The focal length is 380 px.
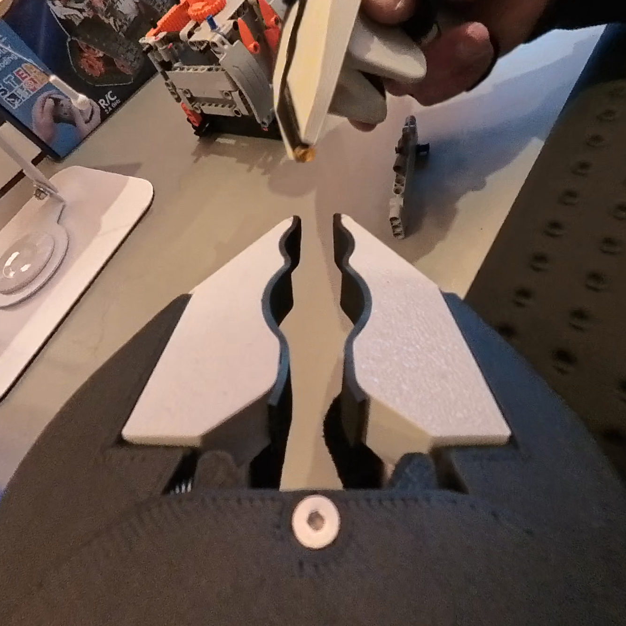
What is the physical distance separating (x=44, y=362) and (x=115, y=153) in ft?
0.756

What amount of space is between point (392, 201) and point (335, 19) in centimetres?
11.2

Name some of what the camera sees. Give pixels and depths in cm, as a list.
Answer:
- small amber peg (304, 154): 13.9 cm
- white flat stand (29, 286): 32.1 cm
- thin grey beam (403, 179): 22.4 cm
- grey table (209, 198): 31.0 cm

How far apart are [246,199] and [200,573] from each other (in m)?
0.278

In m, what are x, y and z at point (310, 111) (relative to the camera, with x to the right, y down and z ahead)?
(-0.001, -0.074, 0.128)

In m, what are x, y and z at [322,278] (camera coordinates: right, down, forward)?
(0.007, -0.025, 0.243)

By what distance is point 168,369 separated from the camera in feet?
0.255

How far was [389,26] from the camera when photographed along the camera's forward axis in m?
0.148

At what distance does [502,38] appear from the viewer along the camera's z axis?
19.4 centimetres

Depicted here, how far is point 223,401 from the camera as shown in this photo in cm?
7.2

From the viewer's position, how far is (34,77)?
35.9cm

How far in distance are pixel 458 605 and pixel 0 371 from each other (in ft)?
1.154

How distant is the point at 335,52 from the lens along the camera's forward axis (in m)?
0.126

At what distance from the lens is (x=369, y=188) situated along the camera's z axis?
0.854ft

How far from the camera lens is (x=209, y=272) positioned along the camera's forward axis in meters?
0.276
